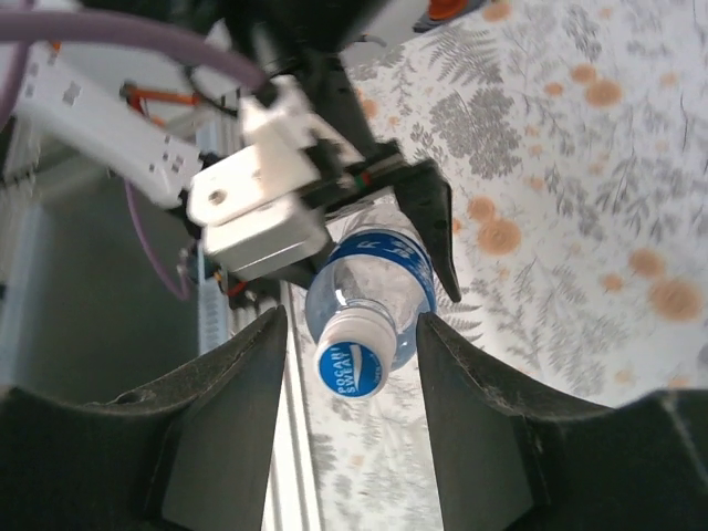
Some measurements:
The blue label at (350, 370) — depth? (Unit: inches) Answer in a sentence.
Looking through the camera, the blue label at (350, 370) is about 6.5 inches away.

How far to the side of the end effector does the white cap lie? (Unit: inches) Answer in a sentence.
The left/right displacement of the white cap relative to the tool tip is 0.1 inches right.

